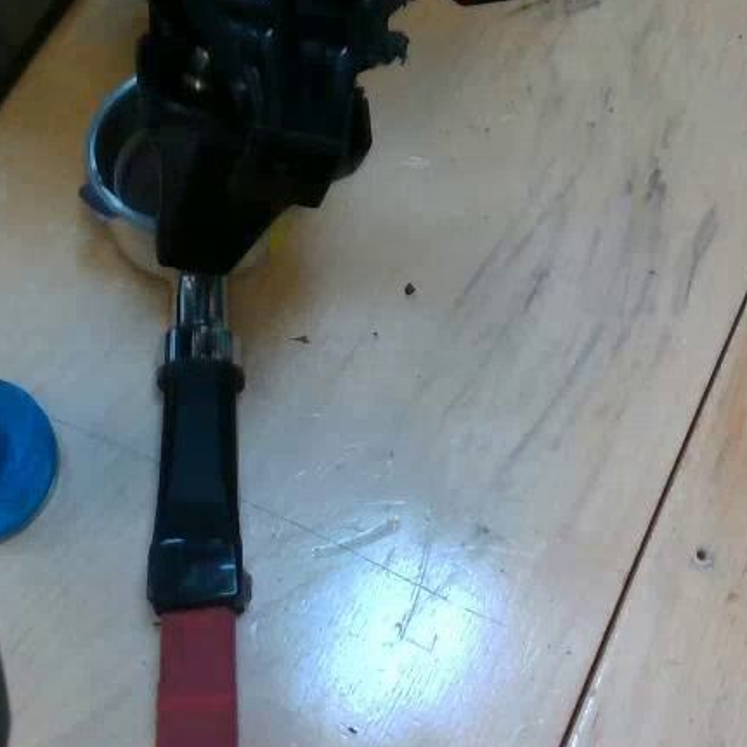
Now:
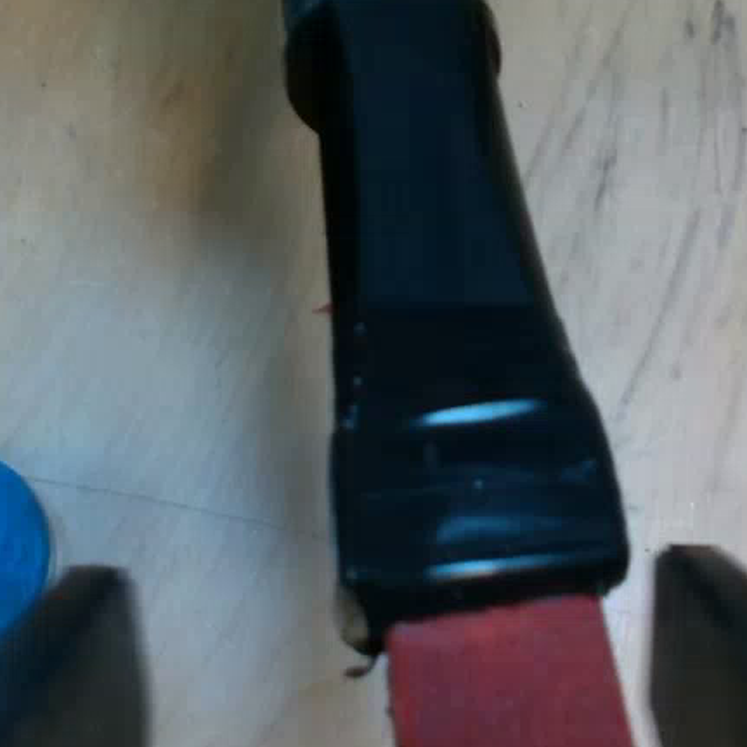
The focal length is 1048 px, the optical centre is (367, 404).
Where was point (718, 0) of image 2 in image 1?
[657, 169]
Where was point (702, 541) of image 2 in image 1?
[545, 573]
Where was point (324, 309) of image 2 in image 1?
[301, 338]
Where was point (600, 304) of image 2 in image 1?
[511, 380]
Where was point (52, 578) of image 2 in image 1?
[53, 491]
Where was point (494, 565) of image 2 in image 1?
moved
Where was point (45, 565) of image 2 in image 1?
[50, 481]
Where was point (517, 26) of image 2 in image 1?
[498, 157]
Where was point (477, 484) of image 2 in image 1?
moved
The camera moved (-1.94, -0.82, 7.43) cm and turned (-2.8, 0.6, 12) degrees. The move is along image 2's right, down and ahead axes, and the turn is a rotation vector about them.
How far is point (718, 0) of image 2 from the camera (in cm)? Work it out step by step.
Match in image 1: (657, 169)
Lens distortion: small
Corrected for the turn = (657, 169) rotated by (2.8, -0.6, -12) degrees = (588, 61)
Shift in x = 588 - 718 = -130 px
Pixels from centre = 588 - 367 = 221 px
Depth = (focal length · move right - pixels from centre · move ahead) / shift = (1048 · (-1.94) - 221 · 7.43) / (-130) = (-2033.12 - 1642.03) / (-130) = -3675.15 / (-130) = 28.3 cm
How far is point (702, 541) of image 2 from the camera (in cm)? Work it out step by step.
Match in image 1: (545, 573)
Lens distortion: small
Corrected for the turn = (545, 573) rotated by (2.8, -0.6, -12) degrees = (558, 482)
Shift in x = 558 - 702 = -144 px
Pixels from centre = 558 - 367 = 191 px
Depth = (focal length · move right - pixels from centre · move ahead) / shift = (1048 · (-1.94) - 191 · 7.43) / (-144) = (-2033.12 - 1419.13) / (-144) = -3452.25 / (-144) = 24.0 cm
